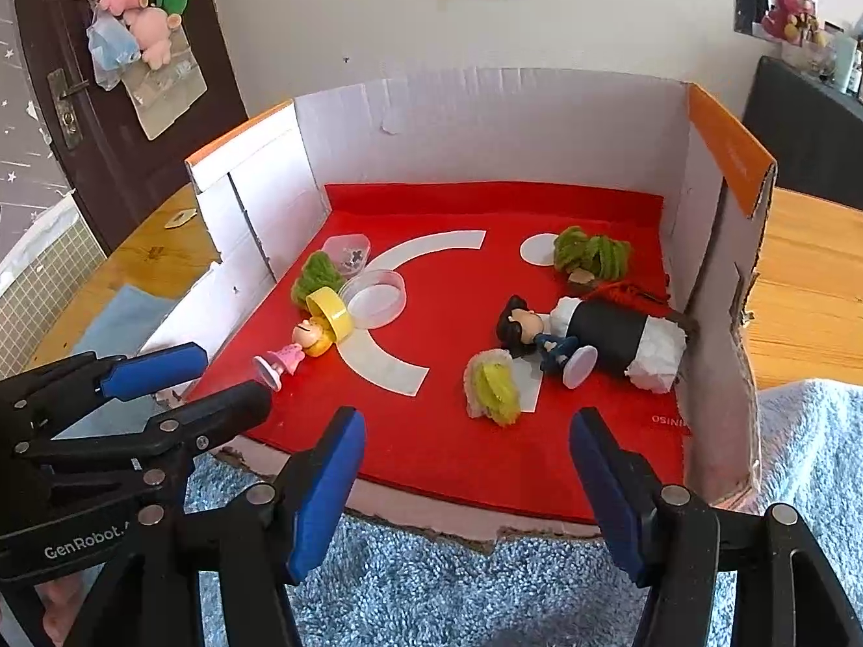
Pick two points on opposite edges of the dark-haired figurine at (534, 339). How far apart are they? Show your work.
True size ≈ 5.0 cm
Edges: (500, 316), (587, 375)
Size in the image = √((587 − 500)² + (375 − 316)²) = 105 px
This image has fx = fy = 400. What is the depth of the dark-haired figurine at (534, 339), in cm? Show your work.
Depth = focal length × true size / size in the image = 400 × 5.0 / 105 = 19.0 cm
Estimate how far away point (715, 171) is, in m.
0.150
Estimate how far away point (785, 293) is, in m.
0.207
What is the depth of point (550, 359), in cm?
17.2
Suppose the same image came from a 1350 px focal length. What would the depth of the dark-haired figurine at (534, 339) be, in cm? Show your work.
Depth = focal length × true size / size in the image = 1350 × 5.0 / 105 = 64.3 cm
